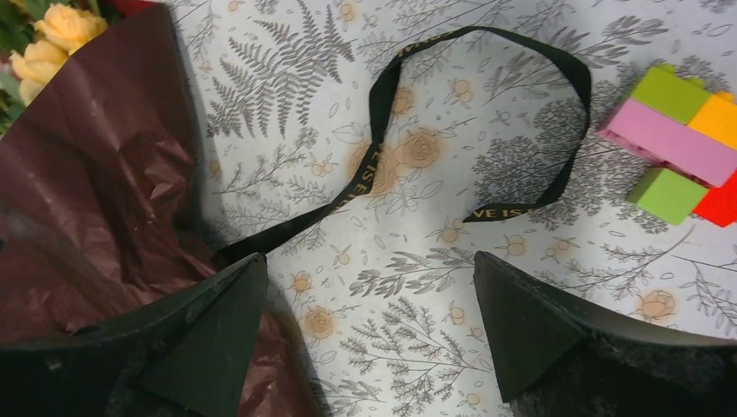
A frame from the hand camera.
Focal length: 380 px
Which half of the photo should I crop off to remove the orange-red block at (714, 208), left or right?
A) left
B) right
B
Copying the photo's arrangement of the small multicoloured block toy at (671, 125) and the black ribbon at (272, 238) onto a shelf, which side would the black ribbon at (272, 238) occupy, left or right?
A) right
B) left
B
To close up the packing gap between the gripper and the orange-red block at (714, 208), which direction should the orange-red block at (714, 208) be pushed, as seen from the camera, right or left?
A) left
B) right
A
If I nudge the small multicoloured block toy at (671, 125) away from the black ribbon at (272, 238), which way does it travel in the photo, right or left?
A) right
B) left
A
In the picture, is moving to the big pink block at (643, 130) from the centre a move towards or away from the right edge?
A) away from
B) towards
B
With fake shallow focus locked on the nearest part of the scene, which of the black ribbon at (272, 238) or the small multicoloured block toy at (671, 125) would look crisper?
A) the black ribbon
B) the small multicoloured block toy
B
